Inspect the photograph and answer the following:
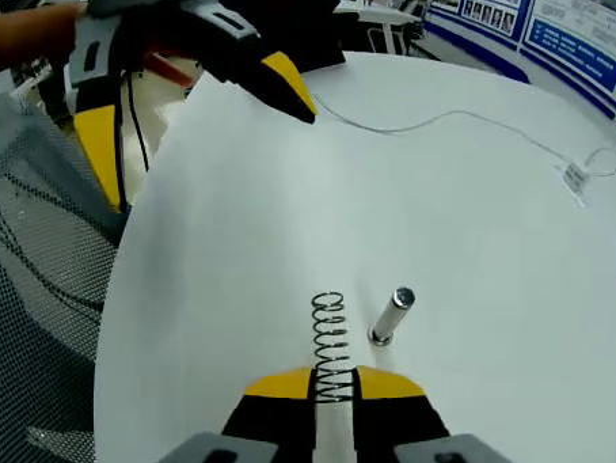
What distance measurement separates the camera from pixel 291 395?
0.079 metres

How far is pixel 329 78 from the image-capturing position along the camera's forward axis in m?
0.473

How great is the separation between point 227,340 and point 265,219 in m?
0.109

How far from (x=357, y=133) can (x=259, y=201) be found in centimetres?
16.2

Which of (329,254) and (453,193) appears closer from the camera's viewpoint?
(329,254)

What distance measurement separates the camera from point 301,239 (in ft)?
0.760

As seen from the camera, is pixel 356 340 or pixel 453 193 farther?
pixel 453 193

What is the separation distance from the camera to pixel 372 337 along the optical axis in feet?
0.579

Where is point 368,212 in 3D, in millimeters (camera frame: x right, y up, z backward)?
(54, 17, -251)

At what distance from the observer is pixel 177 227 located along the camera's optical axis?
240 millimetres

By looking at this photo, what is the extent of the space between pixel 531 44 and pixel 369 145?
9.011ft

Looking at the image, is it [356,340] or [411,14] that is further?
[411,14]

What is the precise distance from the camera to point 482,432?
0.127 m

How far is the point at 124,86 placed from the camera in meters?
2.693

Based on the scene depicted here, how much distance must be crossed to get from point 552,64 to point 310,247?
2693 millimetres

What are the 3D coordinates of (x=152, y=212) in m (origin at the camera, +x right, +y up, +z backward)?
(-0.153, 0.019, -0.252)

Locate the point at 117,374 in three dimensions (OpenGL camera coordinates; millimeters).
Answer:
(-140, -100, -153)

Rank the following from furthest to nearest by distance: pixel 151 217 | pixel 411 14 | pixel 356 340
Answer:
1. pixel 411 14
2. pixel 151 217
3. pixel 356 340

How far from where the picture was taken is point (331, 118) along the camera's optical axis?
363 millimetres

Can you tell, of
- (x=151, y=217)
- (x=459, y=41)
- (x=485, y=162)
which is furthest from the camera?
(x=459, y=41)

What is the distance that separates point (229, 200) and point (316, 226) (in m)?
0.087

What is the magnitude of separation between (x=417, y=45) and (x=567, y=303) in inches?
188.19

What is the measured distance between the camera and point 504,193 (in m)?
0.275
